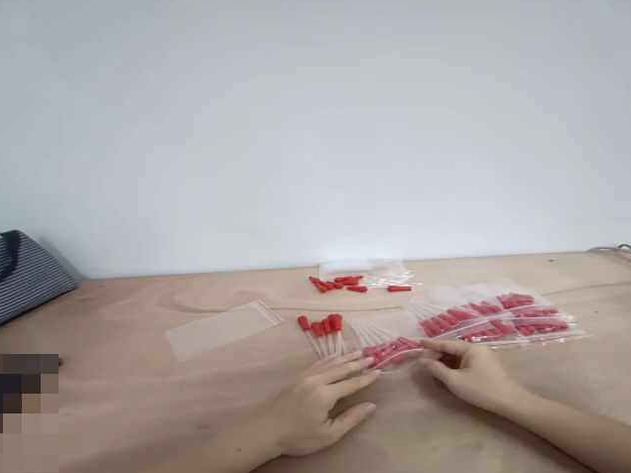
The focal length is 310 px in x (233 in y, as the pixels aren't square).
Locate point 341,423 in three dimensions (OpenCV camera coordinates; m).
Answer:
(0.023, 0.226, 0.257)

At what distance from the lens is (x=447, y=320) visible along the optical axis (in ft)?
1.326

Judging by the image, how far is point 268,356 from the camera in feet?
1.283

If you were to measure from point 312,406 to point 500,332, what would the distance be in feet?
0.914

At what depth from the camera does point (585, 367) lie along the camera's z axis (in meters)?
0.300

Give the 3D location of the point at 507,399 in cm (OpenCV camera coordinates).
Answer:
(16.4, 18.6, 22.8)

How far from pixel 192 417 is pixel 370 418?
18.2 cm

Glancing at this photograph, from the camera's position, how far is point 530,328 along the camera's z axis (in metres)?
0.379

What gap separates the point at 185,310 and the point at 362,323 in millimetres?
307

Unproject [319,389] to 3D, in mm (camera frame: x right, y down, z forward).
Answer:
(4, 188, 268)

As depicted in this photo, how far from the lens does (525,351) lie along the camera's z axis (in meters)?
0.339

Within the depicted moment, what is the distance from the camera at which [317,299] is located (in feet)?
1.797

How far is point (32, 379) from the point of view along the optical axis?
1.409 feet

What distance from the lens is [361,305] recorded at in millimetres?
505

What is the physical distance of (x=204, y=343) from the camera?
44.6 centimetres

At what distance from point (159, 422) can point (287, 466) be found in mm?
153
